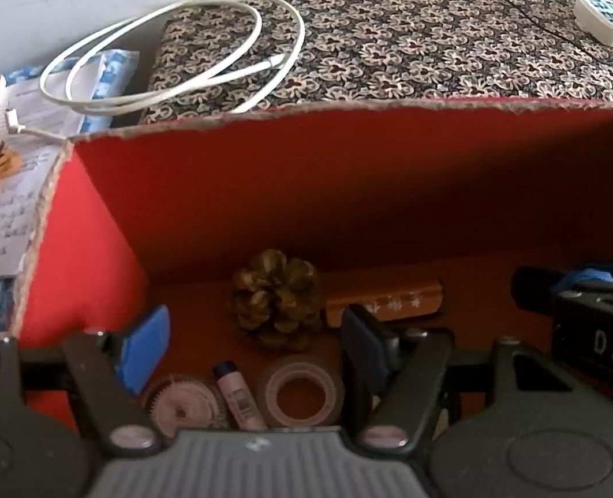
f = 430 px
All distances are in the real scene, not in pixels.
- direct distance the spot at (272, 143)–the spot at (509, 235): 16.5 cm.
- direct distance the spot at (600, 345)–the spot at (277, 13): 46.6 cm.
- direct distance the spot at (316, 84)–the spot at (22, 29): 43.0 cm.
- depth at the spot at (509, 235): 24.6 cm.
